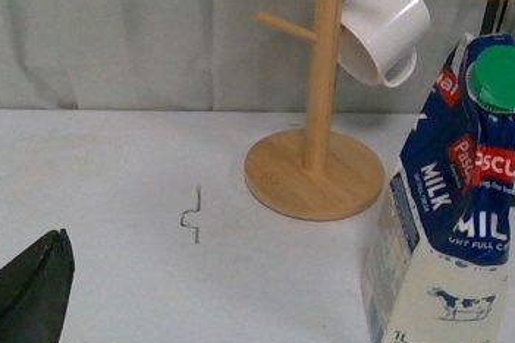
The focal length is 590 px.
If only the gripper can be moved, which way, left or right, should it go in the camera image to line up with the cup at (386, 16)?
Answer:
right
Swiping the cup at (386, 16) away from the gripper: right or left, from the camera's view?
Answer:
right
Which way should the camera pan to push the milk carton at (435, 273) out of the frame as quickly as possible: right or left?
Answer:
left
